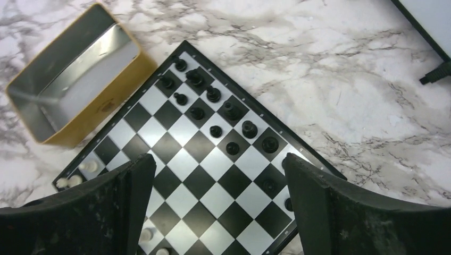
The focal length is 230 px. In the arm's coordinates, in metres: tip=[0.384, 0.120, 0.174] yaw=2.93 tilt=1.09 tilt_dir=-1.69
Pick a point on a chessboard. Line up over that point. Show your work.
Chessboard: at (190, 119)
Going straight down, the gripper lands at: (243, 167)
Gap right in the image: about -0.069 m
Gap up in the image: about 0.064 m
Image right, in the arm's axes = (cos(yaw), sin(yaw)) = (cos(2.93), sin(2.93)) = (-0.978, 0.210)
Image up, in the arm's axes = (-sin(yaw), cos(yaw)) = (-0.210, -0.978)
Move = gap right * image right + gap up * image up = -0.069 * (-0.978, 0.210) + 0.064 * (-0.210, -0.978) = (0.054, -0.077) m
Goal = tip + move = (0.384, 0.120) + (0.054, -0.077) = (0.438, 0.043) m
Length of the move = sqrt(0.054^2 + (-0.077)^2) = 0.094 m
Lined up before the move (within 0.02 m)? 0.094 >= 0.02, so no
